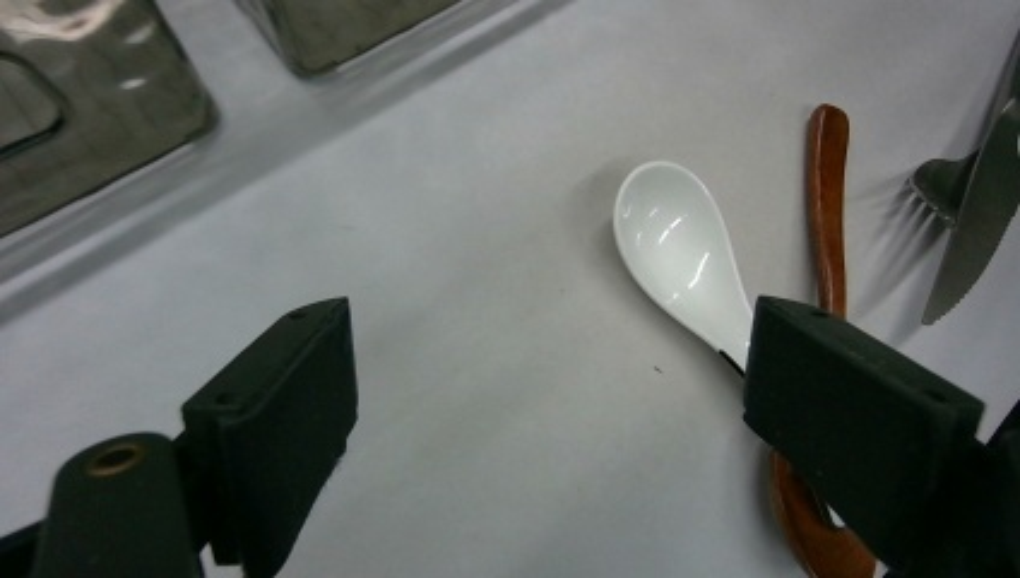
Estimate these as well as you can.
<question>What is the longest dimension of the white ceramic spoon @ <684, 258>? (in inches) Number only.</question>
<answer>2.5</answer>
